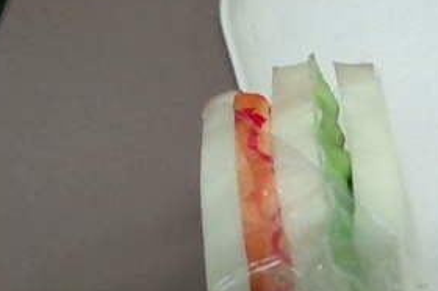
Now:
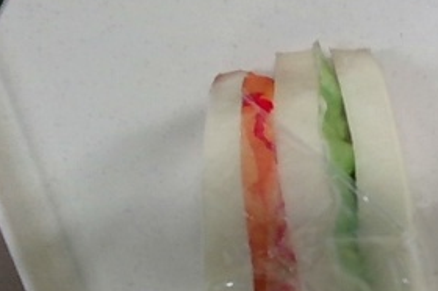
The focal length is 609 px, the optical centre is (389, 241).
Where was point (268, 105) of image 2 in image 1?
moved
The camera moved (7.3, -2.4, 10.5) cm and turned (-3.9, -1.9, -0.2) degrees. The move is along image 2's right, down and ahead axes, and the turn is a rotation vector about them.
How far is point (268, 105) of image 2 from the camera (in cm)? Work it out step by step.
In image 1: it moved, so can't triangulate
Depth ≈ 14.3 cm
